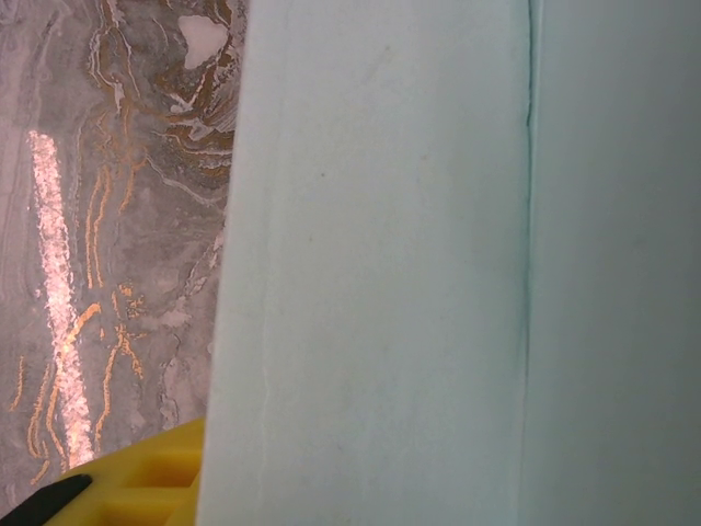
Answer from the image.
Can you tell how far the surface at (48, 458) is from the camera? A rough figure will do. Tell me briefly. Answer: Looks like 142 mm.
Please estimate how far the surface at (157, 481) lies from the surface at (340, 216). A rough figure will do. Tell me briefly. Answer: approx 52 mm
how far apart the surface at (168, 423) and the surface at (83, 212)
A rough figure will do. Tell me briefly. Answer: Approximately 80 mm.
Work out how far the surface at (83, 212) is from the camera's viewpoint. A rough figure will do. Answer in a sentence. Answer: I'd estimate 151 mm.
